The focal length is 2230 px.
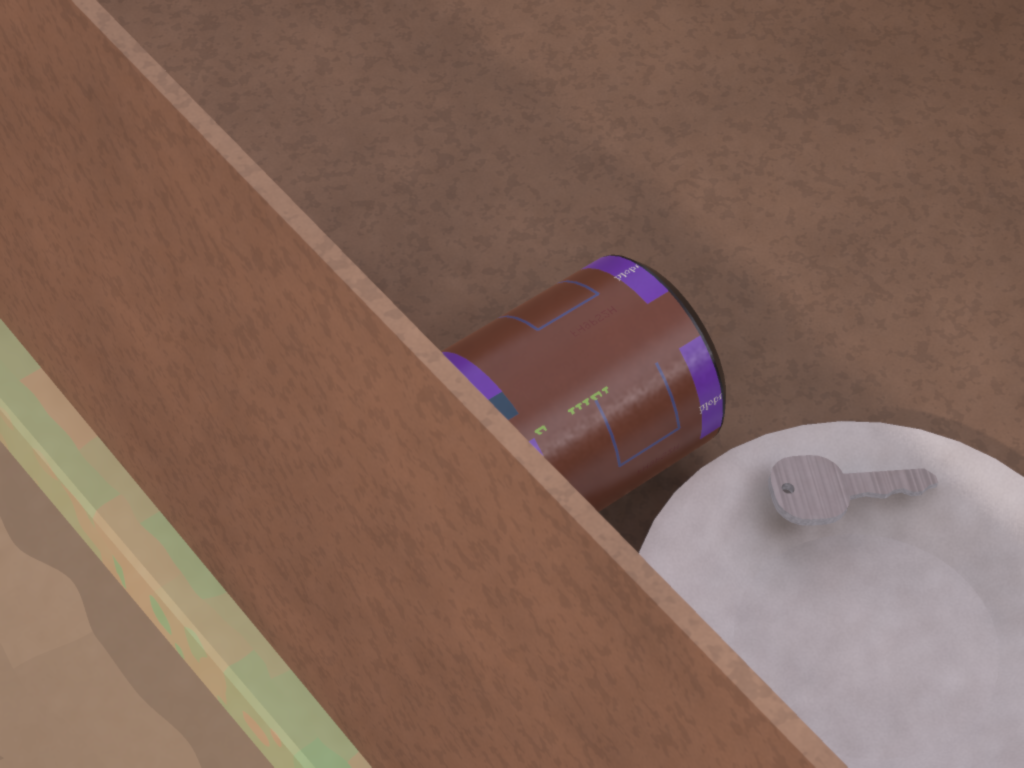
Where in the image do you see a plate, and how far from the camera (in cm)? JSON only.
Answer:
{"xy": [866, 593], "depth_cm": 67.0}

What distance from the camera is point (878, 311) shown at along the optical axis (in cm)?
74.5

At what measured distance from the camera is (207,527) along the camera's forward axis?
66.0 centimetres

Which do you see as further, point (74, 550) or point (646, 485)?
point (74, 550)

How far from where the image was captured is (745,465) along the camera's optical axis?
682 millimetres

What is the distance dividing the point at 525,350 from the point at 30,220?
0.492 feet

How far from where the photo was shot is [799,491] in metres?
0.670

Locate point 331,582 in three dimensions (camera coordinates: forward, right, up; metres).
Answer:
(0.582, -0.047, -0.052)

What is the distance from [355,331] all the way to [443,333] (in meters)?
0.266

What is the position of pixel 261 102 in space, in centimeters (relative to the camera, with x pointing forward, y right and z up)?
(81.0, -9.1, 10.2)

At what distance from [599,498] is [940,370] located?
5.50 inches

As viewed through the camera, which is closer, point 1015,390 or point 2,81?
point 2,81

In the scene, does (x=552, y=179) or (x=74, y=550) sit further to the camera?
(x=74, y=550)

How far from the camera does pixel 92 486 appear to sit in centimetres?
70.5

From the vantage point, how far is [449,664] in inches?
21.05

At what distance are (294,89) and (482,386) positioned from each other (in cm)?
21.6

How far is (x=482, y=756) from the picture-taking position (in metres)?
0.549

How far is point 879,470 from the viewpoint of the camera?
686 millimetres
